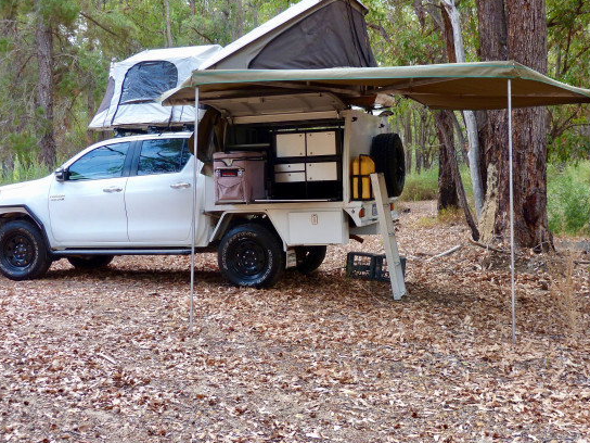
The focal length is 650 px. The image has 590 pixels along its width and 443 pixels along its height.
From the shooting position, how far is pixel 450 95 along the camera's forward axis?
6.93 meters

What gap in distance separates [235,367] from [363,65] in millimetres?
4551

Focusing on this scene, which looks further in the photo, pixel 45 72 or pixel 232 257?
pixel 45 72

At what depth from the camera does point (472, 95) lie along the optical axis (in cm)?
679

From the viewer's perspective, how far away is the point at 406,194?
67.4 feet

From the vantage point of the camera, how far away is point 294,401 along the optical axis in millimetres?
4367

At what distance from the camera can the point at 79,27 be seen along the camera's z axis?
19.3m

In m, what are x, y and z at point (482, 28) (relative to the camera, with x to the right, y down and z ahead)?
(2.73, -2.81, 9.44)

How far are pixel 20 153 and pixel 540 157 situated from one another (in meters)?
13.6

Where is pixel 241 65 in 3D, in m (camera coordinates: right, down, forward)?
(-0.58, -1.67, 7.00)

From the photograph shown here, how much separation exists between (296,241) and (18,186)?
12.8 ft

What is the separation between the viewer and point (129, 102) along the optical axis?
9134mm

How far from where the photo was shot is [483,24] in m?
9.43

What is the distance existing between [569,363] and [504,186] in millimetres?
3912

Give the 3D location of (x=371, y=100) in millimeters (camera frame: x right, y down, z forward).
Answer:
(905, -1431, 7689)

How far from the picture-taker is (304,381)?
474cm

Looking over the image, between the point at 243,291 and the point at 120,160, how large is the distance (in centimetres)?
237

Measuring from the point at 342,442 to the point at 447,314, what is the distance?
3070 mm

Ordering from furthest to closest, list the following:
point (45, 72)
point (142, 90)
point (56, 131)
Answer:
1. point (56, 131)
2. point (45, 72)
3. point (142, 90)

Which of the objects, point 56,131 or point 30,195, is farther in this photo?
point 56,131

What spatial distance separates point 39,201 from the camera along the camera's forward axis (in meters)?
8.33

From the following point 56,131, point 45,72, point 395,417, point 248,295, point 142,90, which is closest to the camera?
point 395,417

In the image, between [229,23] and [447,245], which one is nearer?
[447,245]
